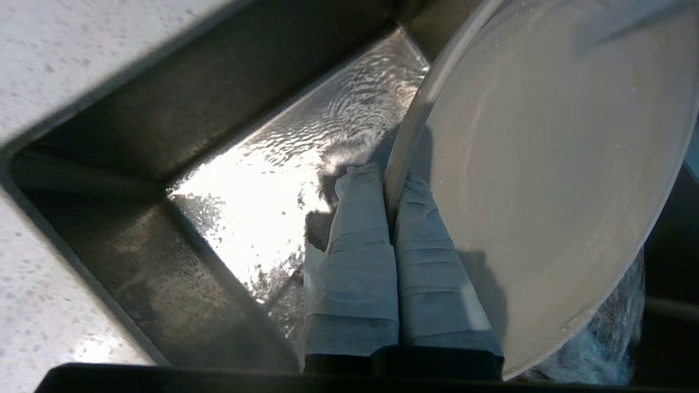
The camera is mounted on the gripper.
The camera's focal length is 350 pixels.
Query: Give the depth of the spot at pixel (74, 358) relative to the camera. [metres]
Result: The estimated depth of the spot at pixel (74, 358) from the camera is 0.201 metres.
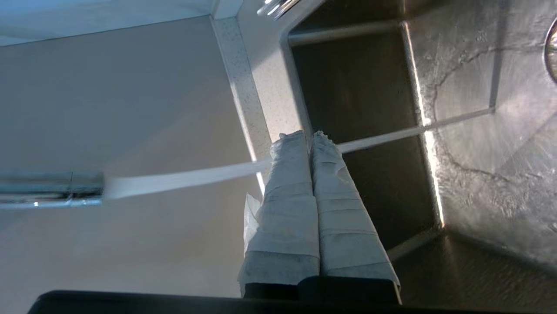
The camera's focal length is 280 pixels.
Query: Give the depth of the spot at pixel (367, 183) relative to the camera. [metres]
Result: The estimated depth of the spot at pixel (367, 183) from the camera is 0.518 metres.
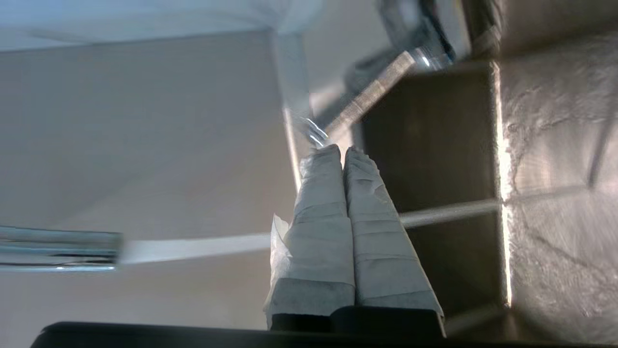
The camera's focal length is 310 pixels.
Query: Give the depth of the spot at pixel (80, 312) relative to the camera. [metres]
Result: The estimated depth of the spot at pixel (80, 312) from the camera is 0.526 metres.
